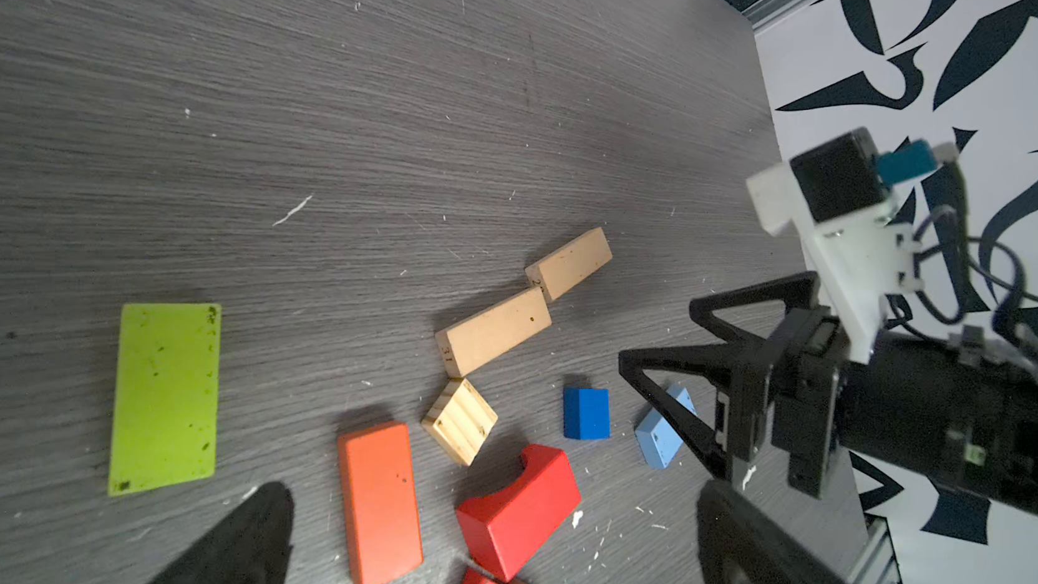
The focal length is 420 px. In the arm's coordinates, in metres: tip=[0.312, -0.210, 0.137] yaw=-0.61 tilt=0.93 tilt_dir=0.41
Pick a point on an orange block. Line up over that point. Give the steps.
Orange block: at (376, 450)
Where the gripper would land: (326, 455)
Gap right in the picture ~ 0.017 m
Gap up in the picture ~ 0.002 m
Picture right, in the arm's axes = (cos(yaw), sin(yaw)) = (cos(-0.61), sin(-0.61)) = (0.820, -0.573)
Picture up, in the arm's axes = (-sin(yaw), cos(yaw)) = (0.573, 0.820)
Move = gap right * picture right + gap up * picture up = 0.017 * (0.820, -0.573) + 0.002 * (0.573, 0.820) = (0.015, -0.008) m
New position = tip + move = (0.312, -0.210) + (0.015, -0.008) = (0.327, -0.218) m
Length of the move = sqrt(0.015**2 + (-0.008)**2) = 0.017 m
Lined up already (within 0.02 m)? 0.017 < 0.02, so yes
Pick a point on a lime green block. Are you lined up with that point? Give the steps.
Lime green block: at (168, 361)
Where the gripper would land: (326, 455)
Gap right in the picture ~ -0.065 m
Gap up in the picture ~ 0.035 m
Picture right, in the arm's axes = (cos(yaw), sin(yaw)) = (cos(-0.61), sin(-0.61)) = (0.820, -0.573)
Picture up, in the arm's axes = (-sin(yaw), cos(yaw)) = (0.573, 0.820)
Move = gap right * picture right + gap up * picture up = -0.065 * (0.820, -0.573) + 0.035 * (0.573, 0.820) = (-0.033, 0.066) m
New position = tip + move = (0.312, -0.210) + (-0.033, 0.066) = (0.279, -0.144) m
Length of the move = sqrt((-0.033)**2 + 0.066**2) = 0.074 m
Lined up (within 0.02 m)? 0.074 >= 0.02, so no
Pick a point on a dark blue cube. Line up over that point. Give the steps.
Dark blue cube: at (588, 411)
Where the gripper would land: (326, 455)
Gap right in the picture ~ 0.159 m
Gap up in the picture ~ 0.016 m
Picture right, in the arm's axes = (cos(yaw), sin(yaw)) = (cos(-0.61), sin(-0.61)) = (0.820, -0.573)
Picture up, in the arm's axes = (-sin(yaw), cos(yaw)) = (0.573, 0.820)
Move = gap right * picture right + gap up * picture up = 0.159 * (0.820, -0.573) + 0.016 * (0.573, 0.820) = (0.140, -0.078) m
New position = tip + move = (0.312, -0.210) + (0.140, -0.078) = (0.452, -0.288) m
Length of the move = sqrt(0.140**2 + (-0.078)**2) = 0.160 m
Lined up already (within 0.02 m)? 0.160 >= 0.02, so no
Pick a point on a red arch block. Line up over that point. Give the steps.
Red arch block: at (509, 520)
Where the gripper would land: (326, 455)
Gap right in the picture ~ 0.083 m
Gap up in the picture ~ -0.031 m
Picture right, in the arm's axes = (cos(yaw), sin(yaw)) = (cos(-0.61), sin(-0.61)) = (0.820, -0.573)
Picture up, in the arm's axes = (-sin(yaw), cos(yaw)) = (0.573, 0.820)
Move = gap right * picture right + gap up * picture up = 0.083 * (0.820, -0.573) + (-0.031) * (0.573, 0.820) = (0.050, -0.073) m
New position = tip + move = (0.312, -0.210) + (0.050, -0.073) = (0.362, -0.283) m
Length of the move = sqrt(0.050**2 + (-0.073)**2) = 0.088 m
Lined up already (within 0.02 m)? 0.088 >= 0.02, so no
